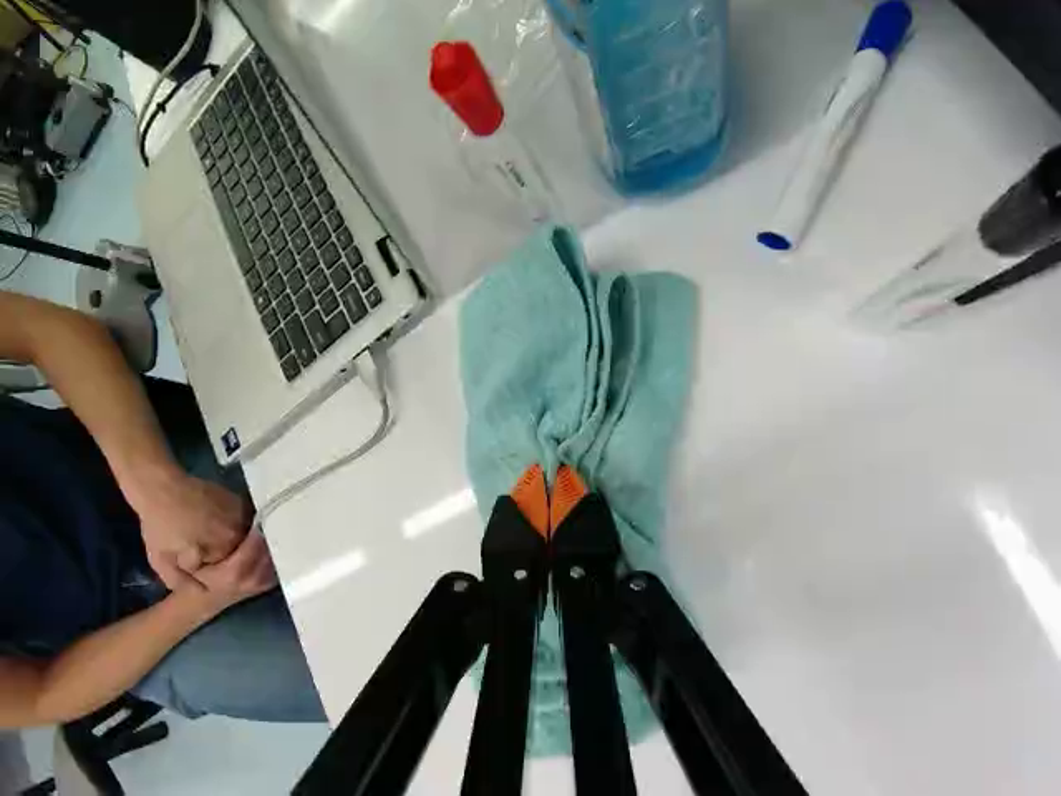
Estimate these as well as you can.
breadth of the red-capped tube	19mm
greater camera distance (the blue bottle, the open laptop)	the open laptop
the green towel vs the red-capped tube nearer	the red-capped tube
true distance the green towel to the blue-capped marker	183mm
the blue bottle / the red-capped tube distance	79mm
